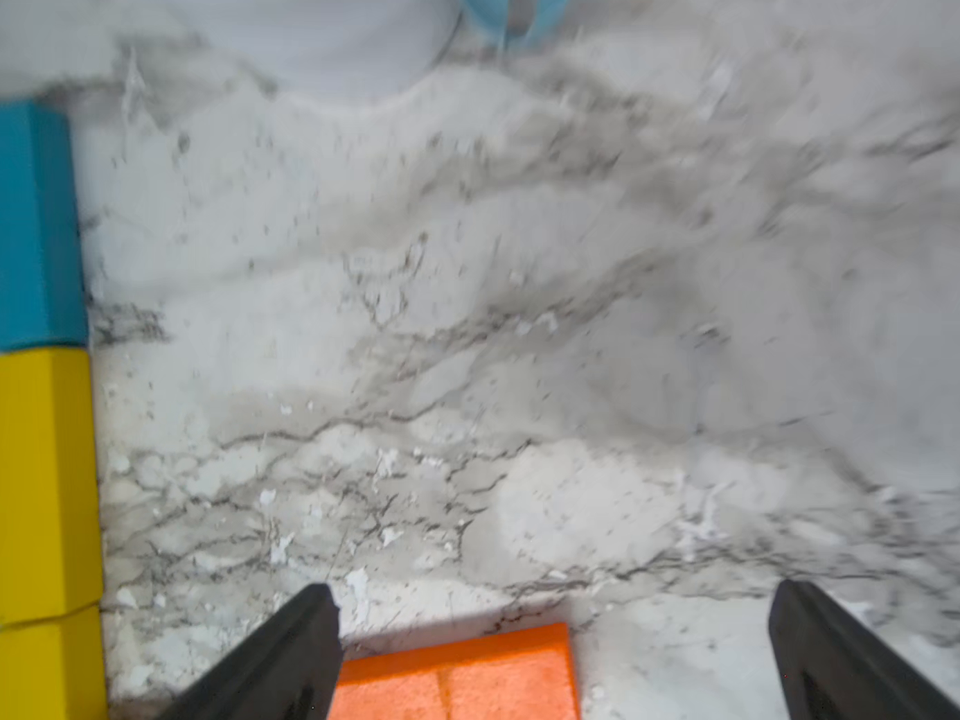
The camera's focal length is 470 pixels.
The distance from the fingertips to the orange end bar @ (452, 691) is 0.091 m.
